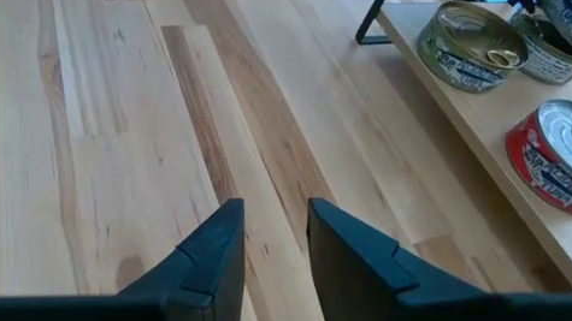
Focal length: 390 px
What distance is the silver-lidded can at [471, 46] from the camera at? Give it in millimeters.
324 mm.

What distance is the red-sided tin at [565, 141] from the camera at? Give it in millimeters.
279 mm.

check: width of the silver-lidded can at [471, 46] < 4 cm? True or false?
False.

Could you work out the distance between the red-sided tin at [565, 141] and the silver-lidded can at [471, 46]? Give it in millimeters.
101 mm.

